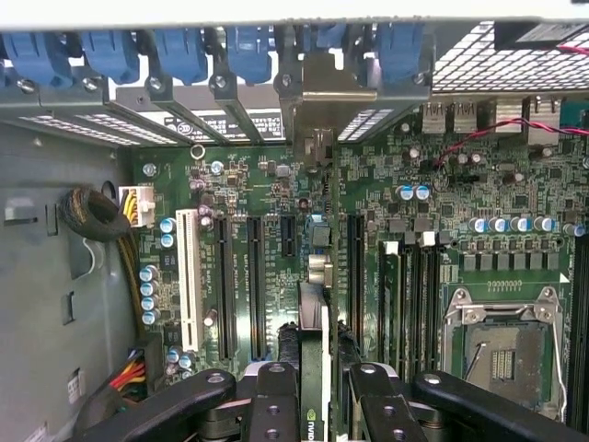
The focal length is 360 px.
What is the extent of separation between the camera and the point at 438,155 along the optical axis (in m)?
0.220

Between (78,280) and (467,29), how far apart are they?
0.194 meters

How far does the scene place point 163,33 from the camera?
0.097 meters

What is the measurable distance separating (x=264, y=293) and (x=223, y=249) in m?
0.038

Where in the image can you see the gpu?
[313,318]

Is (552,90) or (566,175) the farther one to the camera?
(566,175)

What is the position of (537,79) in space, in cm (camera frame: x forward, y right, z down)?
(16.4, 11.2, -6.7)

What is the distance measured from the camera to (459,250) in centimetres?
22.5

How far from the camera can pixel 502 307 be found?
0.225 m

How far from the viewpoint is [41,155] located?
15.2cm

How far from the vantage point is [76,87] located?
0.112 meters

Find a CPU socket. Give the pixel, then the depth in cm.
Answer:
(502, 341), 22.9 cm

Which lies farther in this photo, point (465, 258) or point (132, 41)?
point (465, 258)

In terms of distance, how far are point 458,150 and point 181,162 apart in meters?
0.168

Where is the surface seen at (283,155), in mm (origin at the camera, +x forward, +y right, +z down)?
(221, -6, -43)

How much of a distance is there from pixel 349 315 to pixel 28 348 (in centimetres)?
16.4

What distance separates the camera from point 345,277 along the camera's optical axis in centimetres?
22.5

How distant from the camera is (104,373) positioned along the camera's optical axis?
0.648 feet
